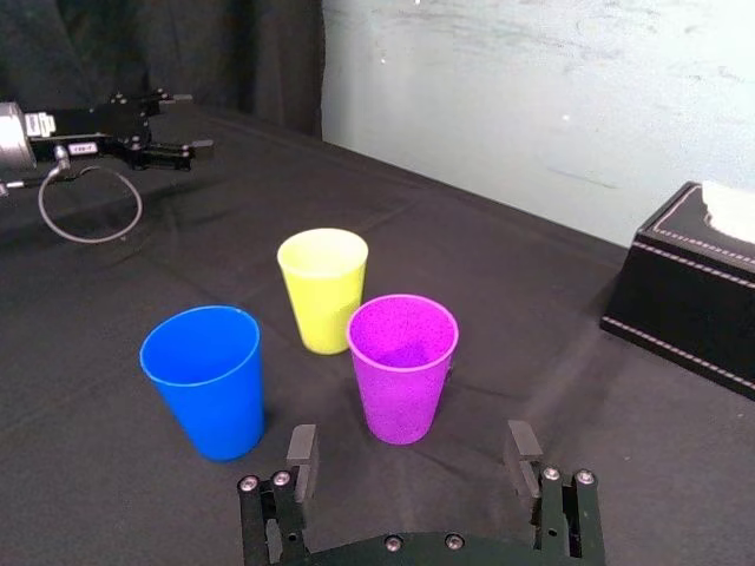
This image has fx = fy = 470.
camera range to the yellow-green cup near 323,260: 36.7 centimeters
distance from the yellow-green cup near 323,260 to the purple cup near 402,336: 9.9 centimeters
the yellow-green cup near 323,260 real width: 5.2 centimeters
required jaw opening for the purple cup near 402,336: 5.4 centimeters
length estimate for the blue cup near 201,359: 9.1 centimeters
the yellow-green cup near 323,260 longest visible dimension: 9.6 centimeters
